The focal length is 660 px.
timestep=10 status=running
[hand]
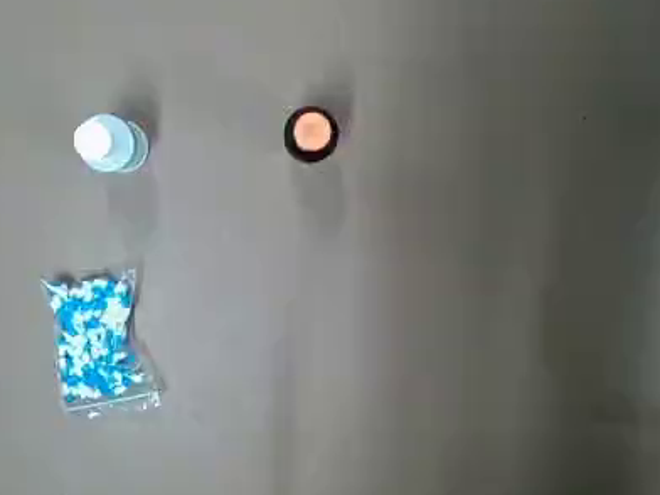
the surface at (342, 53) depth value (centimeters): 60
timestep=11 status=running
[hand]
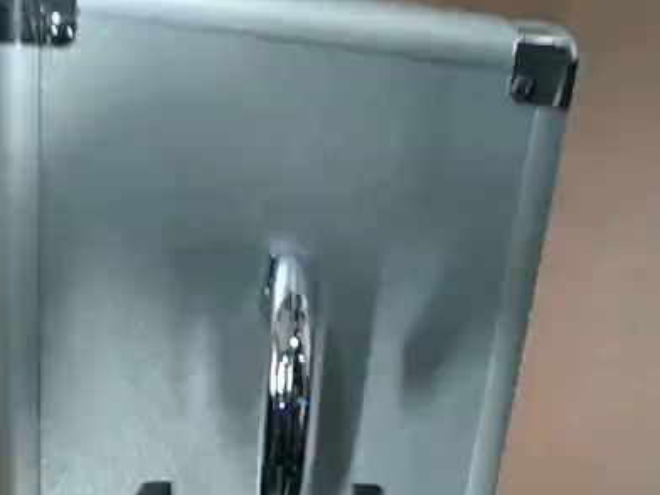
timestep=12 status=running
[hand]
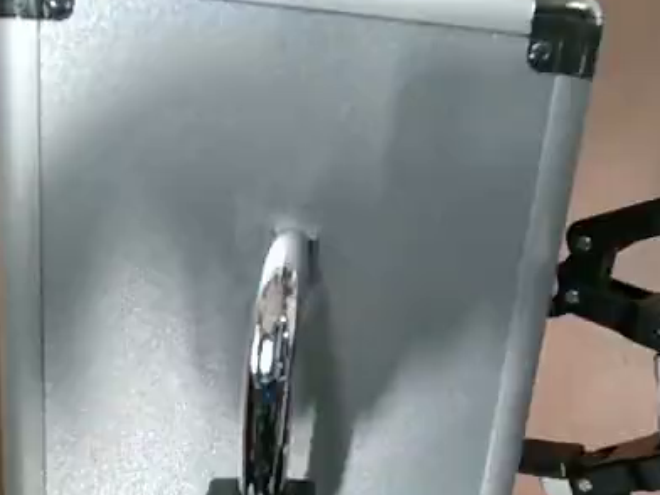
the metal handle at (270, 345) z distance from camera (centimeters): 13
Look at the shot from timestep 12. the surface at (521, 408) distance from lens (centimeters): 18
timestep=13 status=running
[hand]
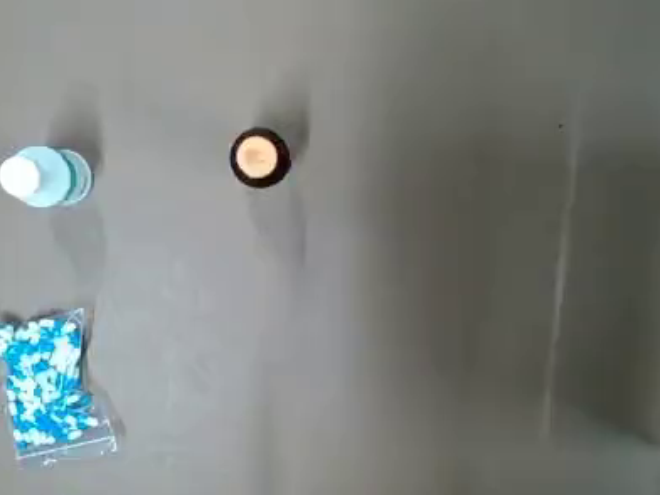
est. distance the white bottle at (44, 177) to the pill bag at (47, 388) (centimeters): 20
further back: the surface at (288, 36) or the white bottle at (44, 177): surface at (288, 36)
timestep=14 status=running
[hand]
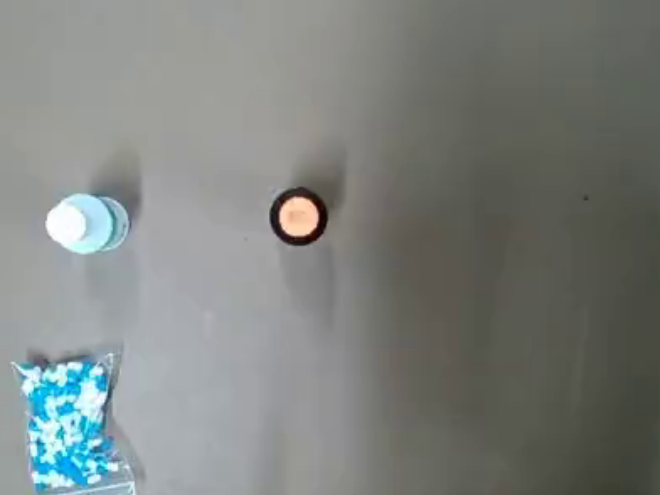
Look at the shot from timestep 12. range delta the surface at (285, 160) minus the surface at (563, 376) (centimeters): -22
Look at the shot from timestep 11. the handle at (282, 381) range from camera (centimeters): 15
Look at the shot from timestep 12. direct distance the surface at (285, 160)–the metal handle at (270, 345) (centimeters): 5
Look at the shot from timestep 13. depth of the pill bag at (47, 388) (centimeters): 56
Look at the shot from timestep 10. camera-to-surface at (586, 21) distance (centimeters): 61
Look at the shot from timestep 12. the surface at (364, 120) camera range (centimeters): 16
